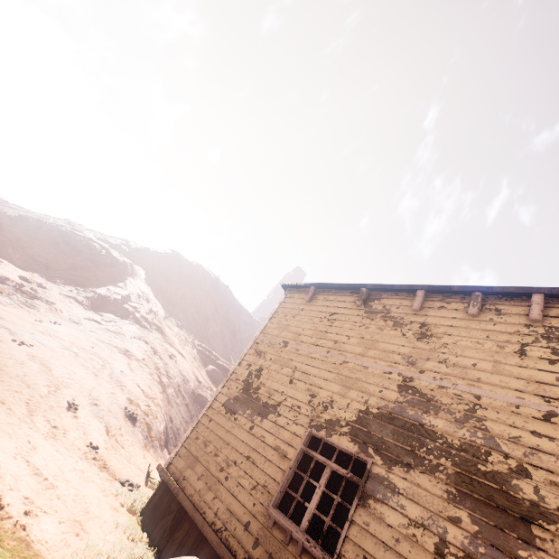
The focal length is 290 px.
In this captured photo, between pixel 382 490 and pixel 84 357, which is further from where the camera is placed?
pixel 84 357

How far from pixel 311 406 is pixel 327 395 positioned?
418 millimetres

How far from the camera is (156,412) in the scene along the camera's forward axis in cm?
1389

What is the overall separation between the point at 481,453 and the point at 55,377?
1240 cm

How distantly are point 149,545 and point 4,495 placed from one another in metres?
2.86

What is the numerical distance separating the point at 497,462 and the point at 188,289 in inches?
1781

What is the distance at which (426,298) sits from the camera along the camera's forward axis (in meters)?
6.57

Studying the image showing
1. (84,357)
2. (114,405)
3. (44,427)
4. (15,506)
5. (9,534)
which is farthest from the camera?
(84,357)

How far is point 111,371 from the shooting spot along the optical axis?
46.0 feet

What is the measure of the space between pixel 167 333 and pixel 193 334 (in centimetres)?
1132

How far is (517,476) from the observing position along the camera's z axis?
376cm

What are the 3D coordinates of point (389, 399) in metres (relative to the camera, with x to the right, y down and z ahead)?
(2.04, 2.24, 5.35)

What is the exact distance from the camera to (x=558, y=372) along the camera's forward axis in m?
4.30

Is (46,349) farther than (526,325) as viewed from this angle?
Yes

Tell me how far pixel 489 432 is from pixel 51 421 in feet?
34.4

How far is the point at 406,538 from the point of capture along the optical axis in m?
3.90

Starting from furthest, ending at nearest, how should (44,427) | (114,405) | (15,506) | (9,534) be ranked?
(114,405) > (44,427) > (15,506) > (9,534)

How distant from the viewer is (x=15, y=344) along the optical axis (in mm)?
10642

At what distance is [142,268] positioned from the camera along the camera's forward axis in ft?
132

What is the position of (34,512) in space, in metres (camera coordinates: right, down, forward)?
(-3.83, 3.65, 4.53)

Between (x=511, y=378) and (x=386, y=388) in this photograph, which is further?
(x=386, y=388)

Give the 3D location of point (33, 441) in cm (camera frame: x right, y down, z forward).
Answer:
(-564, 372, 664)

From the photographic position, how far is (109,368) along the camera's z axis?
14.2 meters
